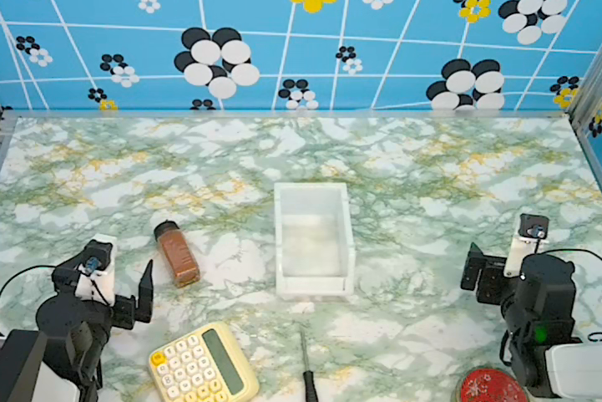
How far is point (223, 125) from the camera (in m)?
1.211
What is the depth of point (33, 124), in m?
1.216
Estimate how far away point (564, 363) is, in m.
0.667
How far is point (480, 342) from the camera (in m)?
0.932
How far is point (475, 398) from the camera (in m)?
0.832
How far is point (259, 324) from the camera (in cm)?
94.7
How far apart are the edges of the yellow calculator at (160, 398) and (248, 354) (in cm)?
13.8
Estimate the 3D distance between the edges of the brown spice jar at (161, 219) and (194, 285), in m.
0.126
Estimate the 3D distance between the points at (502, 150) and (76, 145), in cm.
81.1
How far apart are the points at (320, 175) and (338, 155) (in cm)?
6.2
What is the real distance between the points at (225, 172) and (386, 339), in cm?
41.0
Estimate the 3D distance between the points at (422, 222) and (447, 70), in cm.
31.9
